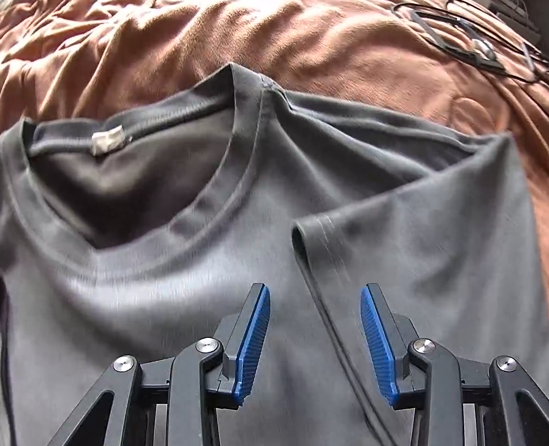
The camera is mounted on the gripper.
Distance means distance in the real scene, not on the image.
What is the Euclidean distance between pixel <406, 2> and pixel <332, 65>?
22.0 cm
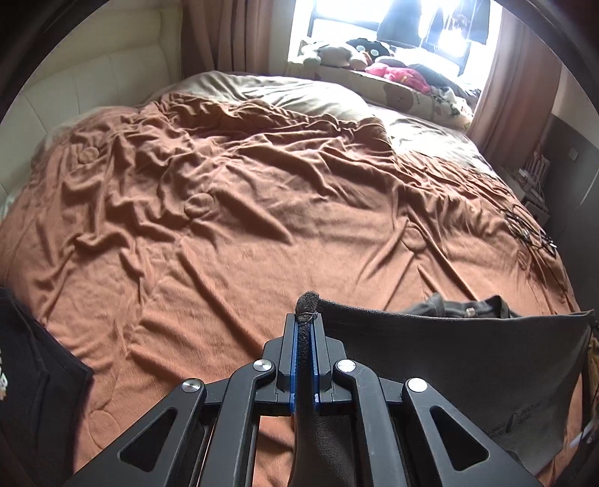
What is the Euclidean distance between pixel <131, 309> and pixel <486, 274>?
62.3 cm
